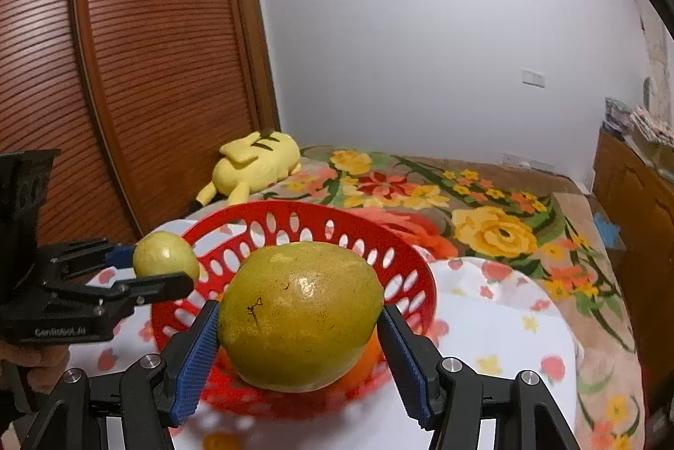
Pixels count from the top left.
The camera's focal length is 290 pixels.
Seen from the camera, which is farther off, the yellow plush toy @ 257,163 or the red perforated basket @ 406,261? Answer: The yellow plush toy.
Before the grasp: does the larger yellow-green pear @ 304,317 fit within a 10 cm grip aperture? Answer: Yes.
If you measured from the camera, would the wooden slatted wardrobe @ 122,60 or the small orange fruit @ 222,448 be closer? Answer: The small orange fruit.
